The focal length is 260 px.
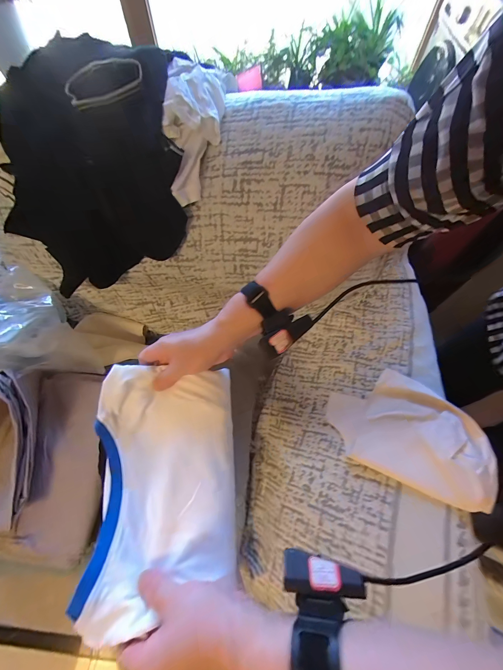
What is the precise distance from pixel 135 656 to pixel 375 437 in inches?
17.29

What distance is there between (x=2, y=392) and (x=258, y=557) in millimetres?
558

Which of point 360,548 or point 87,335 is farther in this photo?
point 87,335

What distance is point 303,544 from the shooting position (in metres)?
0.455

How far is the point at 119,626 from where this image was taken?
243mm

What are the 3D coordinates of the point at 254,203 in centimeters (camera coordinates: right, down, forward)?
(0.6, -24.1, 48.4)

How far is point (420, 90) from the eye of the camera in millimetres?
1373

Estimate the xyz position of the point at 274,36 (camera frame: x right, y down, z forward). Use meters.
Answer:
(0.159, -2.052, 1.815)

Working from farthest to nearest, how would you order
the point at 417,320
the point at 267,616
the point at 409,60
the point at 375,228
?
the point at 409,60, the point at 417,320, the point at 375,228, the point at 267,616

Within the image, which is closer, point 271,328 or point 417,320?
point 271,328

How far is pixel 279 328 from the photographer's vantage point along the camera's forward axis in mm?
323

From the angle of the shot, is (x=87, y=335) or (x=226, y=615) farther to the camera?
(x=87, y=335)

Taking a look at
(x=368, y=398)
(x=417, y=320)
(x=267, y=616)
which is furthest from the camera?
(x=417, y=320)

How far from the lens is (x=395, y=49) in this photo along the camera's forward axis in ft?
5.656

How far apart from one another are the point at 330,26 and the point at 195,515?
8.772 ft

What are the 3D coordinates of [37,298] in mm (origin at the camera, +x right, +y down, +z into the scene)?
(-478, -81, 590)

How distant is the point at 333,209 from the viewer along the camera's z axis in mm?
307

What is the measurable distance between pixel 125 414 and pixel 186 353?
113 millimetres

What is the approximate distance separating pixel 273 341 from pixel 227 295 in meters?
0.323

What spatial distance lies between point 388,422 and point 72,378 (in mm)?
636

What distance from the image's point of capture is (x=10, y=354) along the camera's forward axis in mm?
505

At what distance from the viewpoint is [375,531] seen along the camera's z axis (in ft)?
1.431

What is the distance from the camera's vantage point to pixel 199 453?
334 mm
